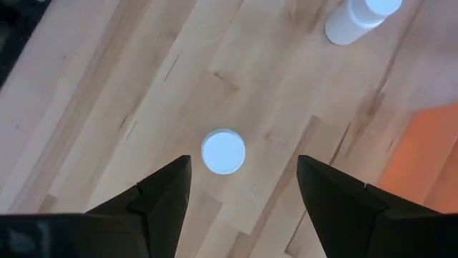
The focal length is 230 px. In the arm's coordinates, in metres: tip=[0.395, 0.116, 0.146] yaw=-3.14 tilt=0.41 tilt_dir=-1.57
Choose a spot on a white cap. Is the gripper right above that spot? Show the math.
White cap: pixel (223, 145)
Going straight down, the gripper lands at: (239, 155)
Gap right in the picture ≈ -0.013 m
Gap up in the picture ≈ 0.008 m
Picture right, in the arm's axes = (cos(yaw), sin(yaw)) = (cos(-3.14), sin(-3.14)) = (-1.000, -0.002)
Picture up, in the arm's axes = (-sin(yaw), cos(yaw)) = (0.002, -1.000)
Move = gap right × picture right + gap up × picture up = -0.013 × (-1.000, -0.002) + 0.008 × (0.002, -1.000) = (0.013, -0.008) m
Target = tip + move = (0.395, 0.116) + (0.013, -0.008) = (0.408, 0.108) m
Length of the move = √(0.013² + (-0.008)²) = 0.015 m
Lined up (within 0.02 m)? 0.015 < 0.02, so yes
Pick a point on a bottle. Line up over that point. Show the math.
Bottle: pixel (360, 14)
Going straight down, the gripper lands at: (239, 155)
Gap right in the picture ≈ 0.111 m
Gap up in the picture ≈ 0.128 m
Picture right, in the arm's axes = (cos(yaw), sin(yaw)) = (cos(-3.14), sin(-3.14)) = (-1.000, -0.002)
Picture up, in the arm's axes = (-sin(yaw), cos(yaw)) = (0.002, -1.000)
Move = gap right × picture right + gap up × picture up = 0.111 × (-1.000, -0.002) + 0.128 × (0.002, -1.000) = (-0.111, -0.128) m
Target = tip + move = (0.395, 0.116) + (-0.111, -0.128) = (0.284, -0.012) m
Length of the move = √((-0.111)² + (-0.128)²) = 0.169 m
Lined up before the move (within 0.02 m)? 0.169 ≥ 0.02, so no
